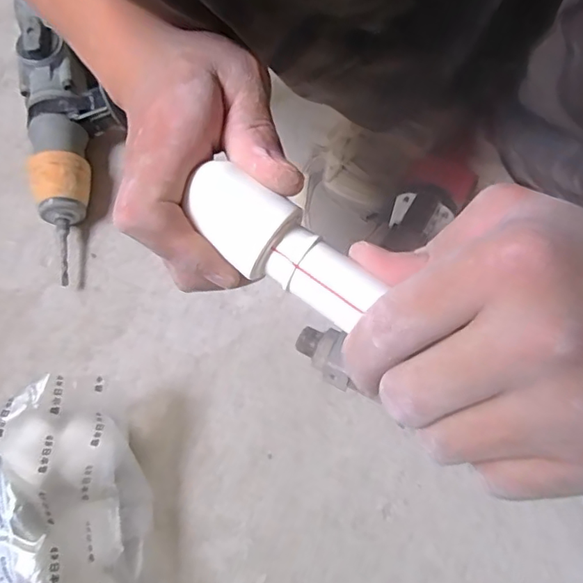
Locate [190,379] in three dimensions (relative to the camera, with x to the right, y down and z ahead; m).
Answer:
(-0.092, 0.080, 0.472)

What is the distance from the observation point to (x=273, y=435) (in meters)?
0.443

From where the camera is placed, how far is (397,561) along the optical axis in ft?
1.327

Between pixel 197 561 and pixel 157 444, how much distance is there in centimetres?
9.8

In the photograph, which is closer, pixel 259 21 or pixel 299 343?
pixel 259 21

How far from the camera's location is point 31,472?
0.394 metres

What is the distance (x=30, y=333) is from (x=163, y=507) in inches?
8.12

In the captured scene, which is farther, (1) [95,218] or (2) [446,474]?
(1) [95,218]

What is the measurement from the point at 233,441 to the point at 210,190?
0.949ft

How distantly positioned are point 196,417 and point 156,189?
0.985ft

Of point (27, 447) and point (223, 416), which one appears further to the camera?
point (223, 416)

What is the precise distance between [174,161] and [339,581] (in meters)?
0.347

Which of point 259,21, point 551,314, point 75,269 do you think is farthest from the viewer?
point 75,269

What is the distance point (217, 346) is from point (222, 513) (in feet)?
0.474

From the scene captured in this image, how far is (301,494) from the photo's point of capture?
1.404 feet

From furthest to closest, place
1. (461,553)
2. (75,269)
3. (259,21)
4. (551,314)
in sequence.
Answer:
(75,269) > (461,553) > (259,21) > (551,314)

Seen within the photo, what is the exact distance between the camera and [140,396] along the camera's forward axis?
0.459 metres

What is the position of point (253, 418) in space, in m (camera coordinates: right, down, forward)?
(-0.033, 0.111, 0.452)

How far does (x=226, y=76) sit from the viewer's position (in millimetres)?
226

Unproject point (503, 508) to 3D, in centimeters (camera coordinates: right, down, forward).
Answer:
(17.4, 17.8, 42.8)

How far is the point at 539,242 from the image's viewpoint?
154 millimetres

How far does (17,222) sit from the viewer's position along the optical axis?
543 millimetres

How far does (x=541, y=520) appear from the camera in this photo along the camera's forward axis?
42.3 centimetres
